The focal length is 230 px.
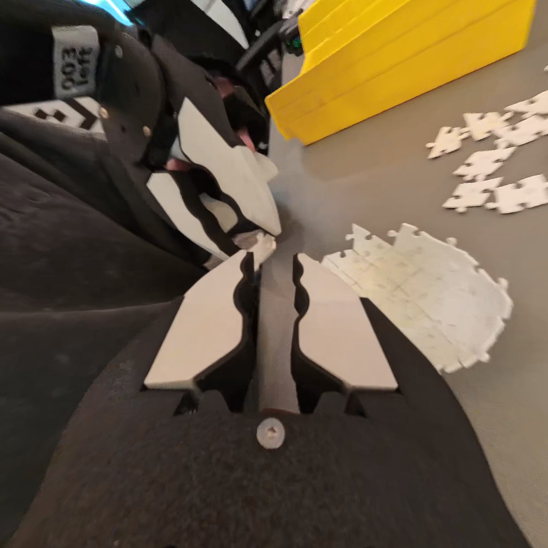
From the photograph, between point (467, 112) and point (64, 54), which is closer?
point (64, 54)

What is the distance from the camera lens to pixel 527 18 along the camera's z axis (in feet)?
0.698

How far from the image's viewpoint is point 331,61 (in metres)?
0.271

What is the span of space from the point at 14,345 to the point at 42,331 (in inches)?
0.63

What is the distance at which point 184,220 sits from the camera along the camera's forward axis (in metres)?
0.168

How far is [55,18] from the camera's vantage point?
110mm

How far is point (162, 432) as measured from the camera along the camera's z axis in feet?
0.160

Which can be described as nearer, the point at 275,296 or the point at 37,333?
the point at 37,333

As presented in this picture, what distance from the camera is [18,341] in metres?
0.160

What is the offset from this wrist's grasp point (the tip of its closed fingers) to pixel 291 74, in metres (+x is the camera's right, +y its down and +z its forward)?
(0.047, -0.526, 0.476)

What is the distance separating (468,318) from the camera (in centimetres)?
13.5

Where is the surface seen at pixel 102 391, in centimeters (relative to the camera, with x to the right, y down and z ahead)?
(-4.5, 3.1, 6.0)

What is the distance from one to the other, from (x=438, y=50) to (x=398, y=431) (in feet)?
1.204

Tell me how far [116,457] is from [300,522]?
37 mm

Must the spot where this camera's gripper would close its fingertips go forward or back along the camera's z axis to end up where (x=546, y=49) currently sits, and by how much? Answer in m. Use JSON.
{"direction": "forward", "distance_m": 0.077}

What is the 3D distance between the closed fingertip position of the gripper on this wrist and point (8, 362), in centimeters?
18.9

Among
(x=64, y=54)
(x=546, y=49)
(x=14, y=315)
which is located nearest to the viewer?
(x=64, y=54)

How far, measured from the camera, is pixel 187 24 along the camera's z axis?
37.71 inches

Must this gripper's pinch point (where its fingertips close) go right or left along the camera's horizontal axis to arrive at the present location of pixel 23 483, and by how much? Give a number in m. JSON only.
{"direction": "left", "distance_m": 0.148}

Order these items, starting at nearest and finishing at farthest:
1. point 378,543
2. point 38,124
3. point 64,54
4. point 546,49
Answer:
point 378,543 → point 64,54 → point 546,49 → point 38,124

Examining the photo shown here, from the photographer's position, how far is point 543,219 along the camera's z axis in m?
0.170

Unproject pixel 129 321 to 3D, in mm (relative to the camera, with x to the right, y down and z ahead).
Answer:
(-133, 44, 213)

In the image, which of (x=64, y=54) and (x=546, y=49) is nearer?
(x=64, y=54)

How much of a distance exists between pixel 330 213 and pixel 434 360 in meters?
0.213

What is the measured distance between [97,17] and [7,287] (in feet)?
0.677

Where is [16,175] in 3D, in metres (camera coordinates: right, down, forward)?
(-0.260, -0.100, 0.233)

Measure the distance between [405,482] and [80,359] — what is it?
0.223 m
